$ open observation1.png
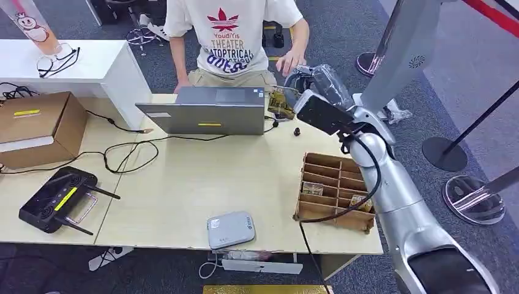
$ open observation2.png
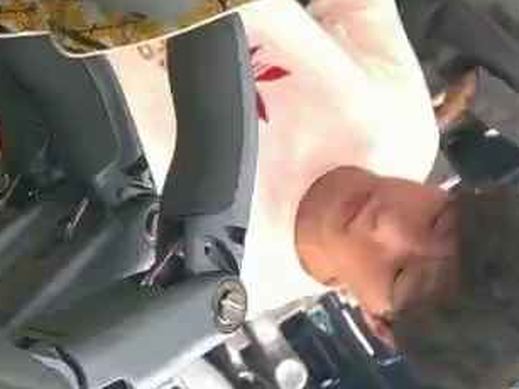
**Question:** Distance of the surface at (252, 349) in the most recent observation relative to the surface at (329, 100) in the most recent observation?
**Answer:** approximately 129.1 centimeters

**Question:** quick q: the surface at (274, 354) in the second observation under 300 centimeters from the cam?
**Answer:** yes

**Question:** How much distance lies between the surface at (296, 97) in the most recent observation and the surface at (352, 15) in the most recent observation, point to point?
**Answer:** approximately 17.2 centimeters

